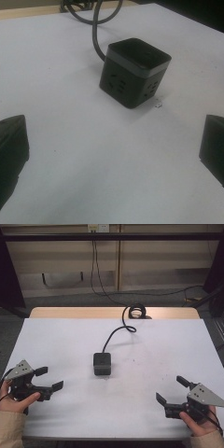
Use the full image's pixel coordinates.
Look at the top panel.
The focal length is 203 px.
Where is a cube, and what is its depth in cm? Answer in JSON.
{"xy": [134, 72], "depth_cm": 21.3}
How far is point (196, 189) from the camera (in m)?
0.181
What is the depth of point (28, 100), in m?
0.223
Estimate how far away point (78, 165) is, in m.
0.177
